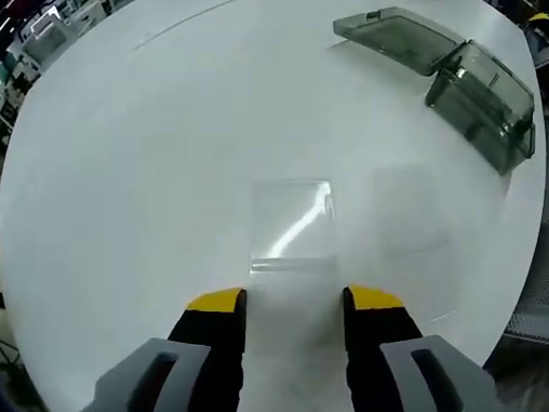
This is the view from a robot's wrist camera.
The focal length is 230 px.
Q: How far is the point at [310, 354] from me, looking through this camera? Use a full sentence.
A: Measured from the camera, the point at [310, 354] is 10.9 cm away.
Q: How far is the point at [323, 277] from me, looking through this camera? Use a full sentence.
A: Measured from the camera, the point at [323, 277] is 12.4 cm away.
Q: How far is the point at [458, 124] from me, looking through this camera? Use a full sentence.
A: Measured from the camera, the point at [458, 124] is 14.3 cm away.
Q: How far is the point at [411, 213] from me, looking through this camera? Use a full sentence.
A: Measured from the camera, the point at [411, 213] is 13.1 cm away.
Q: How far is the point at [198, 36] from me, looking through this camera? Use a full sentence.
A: Measured from the camera, the point at [198, 36] is 23.1 cm away.
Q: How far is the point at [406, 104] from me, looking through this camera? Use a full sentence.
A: Measured from the camera, the point at [406, 104] is 16.2 cm away.
